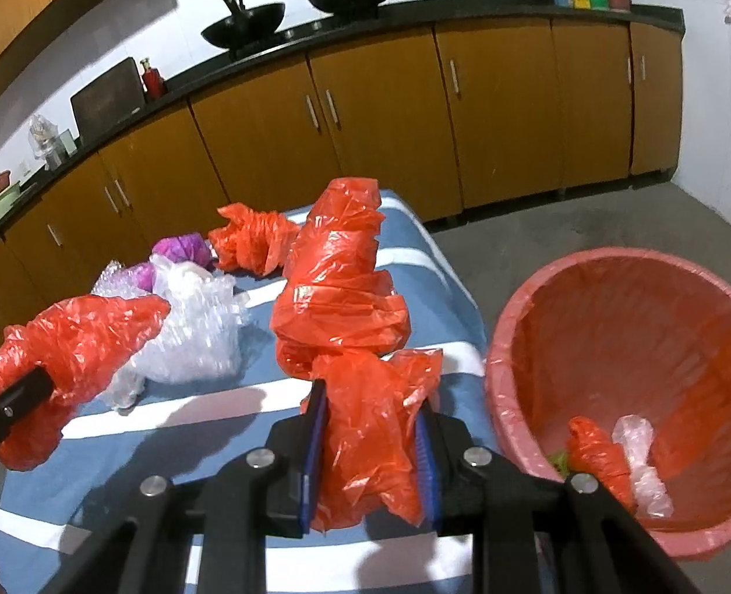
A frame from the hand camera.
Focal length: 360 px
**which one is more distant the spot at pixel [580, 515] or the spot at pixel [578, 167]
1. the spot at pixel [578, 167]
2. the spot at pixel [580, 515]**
1

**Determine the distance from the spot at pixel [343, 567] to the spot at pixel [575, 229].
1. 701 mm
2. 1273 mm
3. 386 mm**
2

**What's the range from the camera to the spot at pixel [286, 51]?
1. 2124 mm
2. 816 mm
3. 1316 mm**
2

